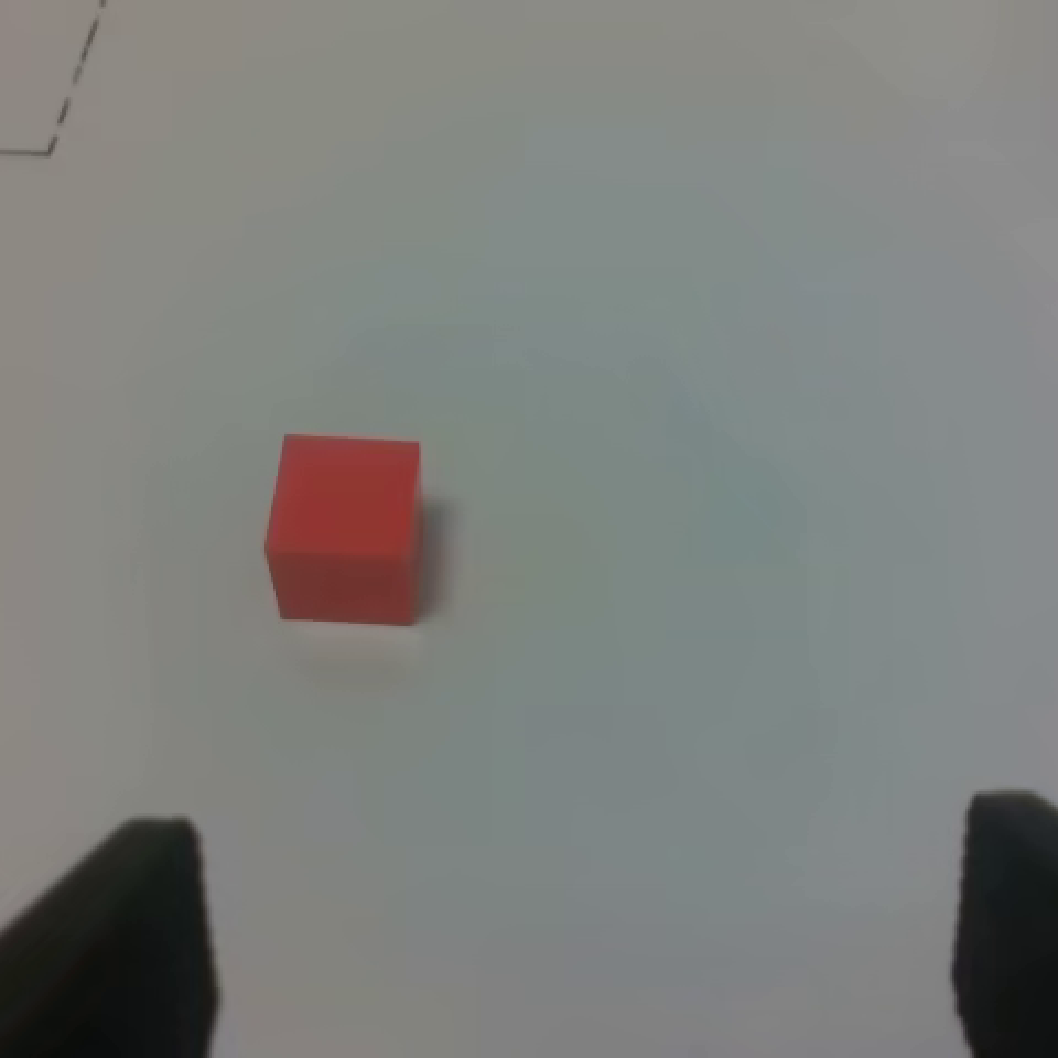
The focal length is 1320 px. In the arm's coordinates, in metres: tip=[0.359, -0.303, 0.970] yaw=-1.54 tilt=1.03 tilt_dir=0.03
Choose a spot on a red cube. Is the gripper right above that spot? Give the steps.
Red cube: at (347, 530)
Going straight down, the gripper lands: below the picture
Gap right in the picture ~ -0.051 m
Gap up in the picture ~ 0.180 m
Picture right, in the arm's axes = (cos(yaw), sin(yaw)) = (cos(-1.54), sin(-1.54)) = (0.031, -1.000)
Picture up, in the arm's axes = (-sin(yaw), cos(yaw)) = (1.000, 0.031)
Move = gap right * picture right + gap up * picture up = -0.051 * (0.031, -1.000) + 0.180 * (1.000, 0.031) = (0.178, 0.057) m
New position = tip + move = (0.359, -0.303) + (0.178, 0.057) = (0.537, -0.246) m
Distance to move = sqrt(0.178**2 + 0.057**2) = 0.187 m
Lined up (within 0.02 m)? 0.187 >= 0.02, so no
